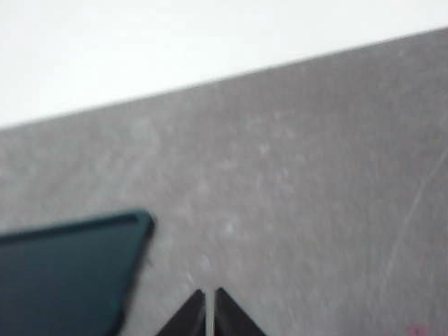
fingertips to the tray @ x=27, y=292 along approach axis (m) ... 0.200
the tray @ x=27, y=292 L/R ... left
